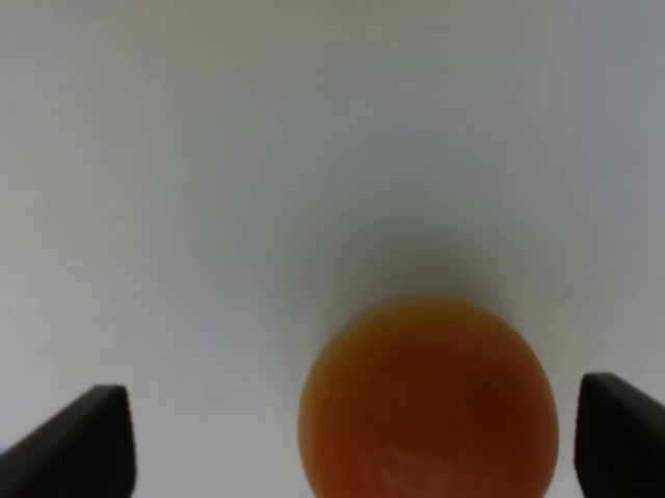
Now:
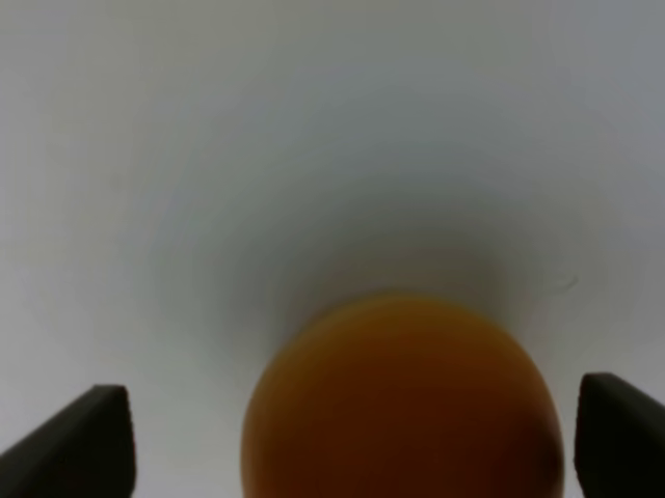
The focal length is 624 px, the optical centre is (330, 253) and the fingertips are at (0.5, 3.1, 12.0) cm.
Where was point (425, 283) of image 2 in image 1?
[441, 291]
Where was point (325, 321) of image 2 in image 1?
[362, 318]
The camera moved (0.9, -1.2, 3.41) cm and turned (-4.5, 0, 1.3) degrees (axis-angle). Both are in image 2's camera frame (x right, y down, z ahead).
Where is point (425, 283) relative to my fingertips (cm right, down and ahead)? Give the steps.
Match in image 1: (441, 291)
Lens distortion: small
With the camera's turn undone = (441, 291) rotated by (4.5, 0, -1.3) degrees = (441, 239)
Disparity in y = 239 - 283 = -44 px
Pixels from centre = 239 - 253 = -14 px
Depth = (focal length * move down - pixels from centre * move ahead) / disparity = (624 * (-1.2) - (-14) * 3.41) / (-44) = (-748.8 - (-47.74)) / (-44) = -701.06 / (-44) = 15.9 cm
Right of the camera = (x - centre x) * depth / focal length = (425 - 330) * 15.9 / 624 = 2.4 cm
Down from the camera = (y - centre y) * depth / focal length = (283 - 253) * 15.9 / 624 = 0.8 cm
Offset = (right, down, depth) - fingertips = (2.4, 0.8, 15.9) - (0.5, 3.1, 12.0) = (1.9, -2.3, 3.9) cm
If I closed now, would that point be between the fingertips? no
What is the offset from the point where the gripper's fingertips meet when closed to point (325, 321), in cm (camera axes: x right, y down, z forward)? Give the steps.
Match in image 1: (362, 318)
Lens distortion: small
With the camera's turn undone = (362, 318) rotated by (4.5, 0, -1.3) degrees = (363, 268)
Disparity in y = 268 - 321 = -53 px
Pixels from centre = 268 - 253 = 15 px
Depth = (focal length * move down - pixels from centre * move ahead) / disparity = (624 * (-1.2) - 15 * 3.41) / (-53) = (-748.8 - 51.15) / (-53) = -799.95 / (-53) = 15.1 cm
Right of the camera = (x - centre x) * depth / focal length = (325 - 330) * 15.1 / 624 = -0.1 cm
Down from the camera = (y - centre y) * depth / focal length = (321 - 253) * 15.1 / 624 = 1.6 cm
Offset = (right, down, depth) - fingertips = (-0.1, 1.6, 15.1) - (0.5, 3.1, 12.0) = (-0.6, -1.5, 3.1) cm
If I closed now, would that point be between the fingertips? no
